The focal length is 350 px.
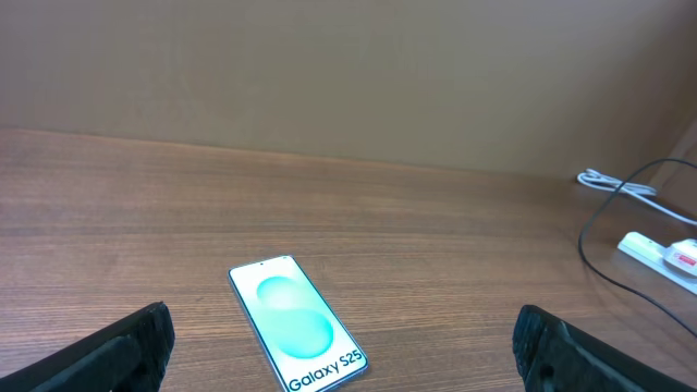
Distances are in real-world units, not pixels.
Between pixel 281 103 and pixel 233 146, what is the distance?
0.108 meters

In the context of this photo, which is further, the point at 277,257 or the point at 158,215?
the point at 158,215

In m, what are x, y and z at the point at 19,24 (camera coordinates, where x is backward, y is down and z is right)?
(-0.439, -0.216, -0.413)

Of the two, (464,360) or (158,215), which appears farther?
(158,215)

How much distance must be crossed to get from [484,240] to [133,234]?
1.447 feet

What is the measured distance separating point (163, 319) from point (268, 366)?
0.204 m

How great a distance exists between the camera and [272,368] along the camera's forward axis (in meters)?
0.269

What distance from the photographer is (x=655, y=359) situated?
1.200 ft

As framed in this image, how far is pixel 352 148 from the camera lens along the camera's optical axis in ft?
2.131

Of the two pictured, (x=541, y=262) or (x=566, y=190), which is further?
(x=566, y=190)

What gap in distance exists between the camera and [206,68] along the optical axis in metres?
0.519

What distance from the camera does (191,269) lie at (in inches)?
13.37

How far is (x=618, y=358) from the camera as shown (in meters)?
0.065

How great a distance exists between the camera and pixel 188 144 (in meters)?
0.570

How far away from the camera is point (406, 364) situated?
29.8cm

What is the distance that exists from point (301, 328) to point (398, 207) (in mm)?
280

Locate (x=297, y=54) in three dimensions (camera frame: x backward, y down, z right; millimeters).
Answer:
(-542, -218, -78)
